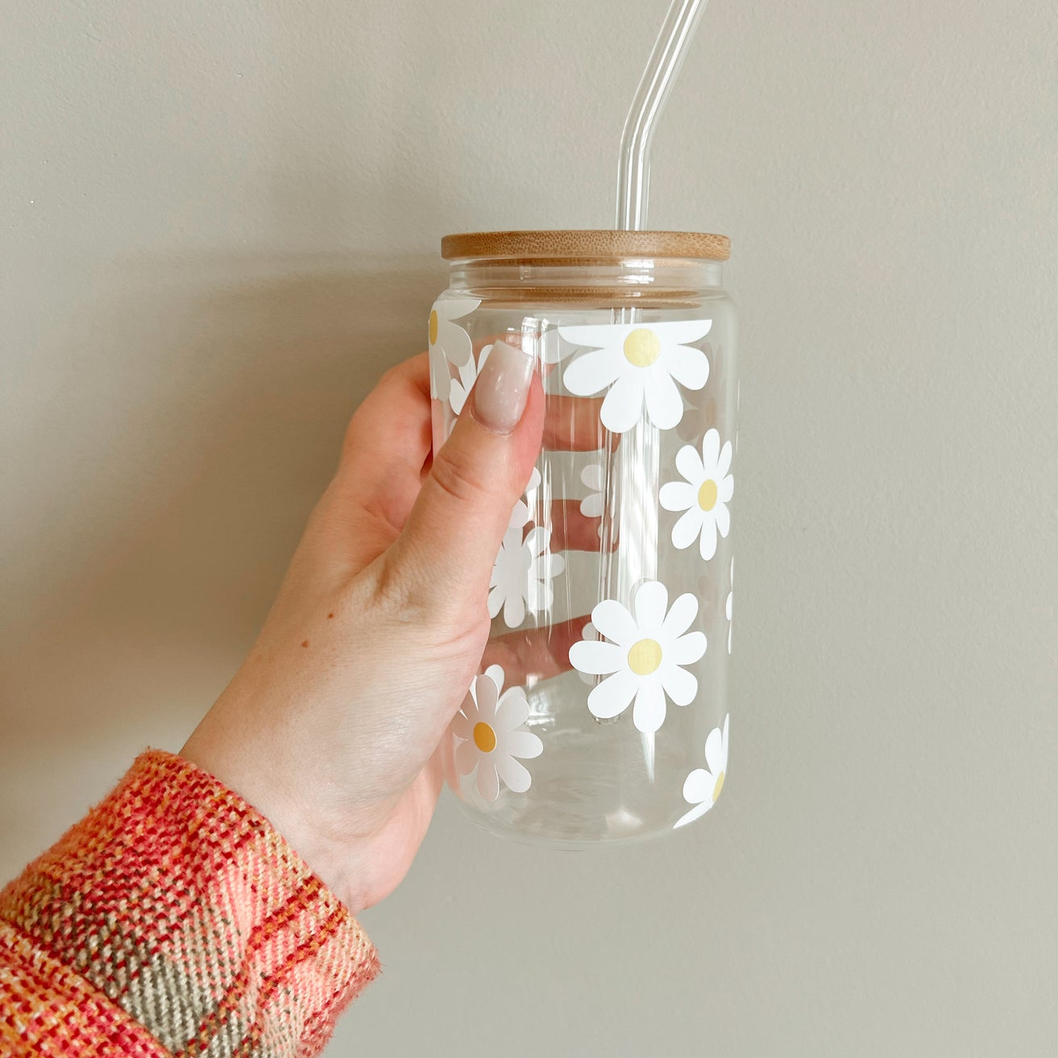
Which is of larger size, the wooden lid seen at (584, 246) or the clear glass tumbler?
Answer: The clear glass tumbler
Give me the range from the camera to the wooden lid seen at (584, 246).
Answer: 0.296 meters
